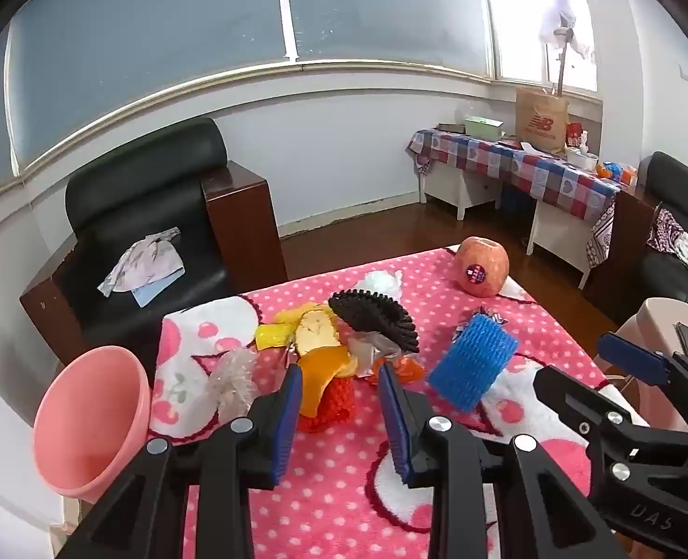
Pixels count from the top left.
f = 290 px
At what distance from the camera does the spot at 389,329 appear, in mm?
It's about 243 millimeters away.
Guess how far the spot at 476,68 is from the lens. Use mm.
Estimated at 1581 millimeters.
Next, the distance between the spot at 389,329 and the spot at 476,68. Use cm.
Somewhere around 235 centimeters.
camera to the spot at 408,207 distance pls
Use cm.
192 centimeters from the camera.
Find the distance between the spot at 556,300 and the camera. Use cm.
Roughly 103 centimeters from the viewpoint.
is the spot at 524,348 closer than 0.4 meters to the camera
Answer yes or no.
Yes.
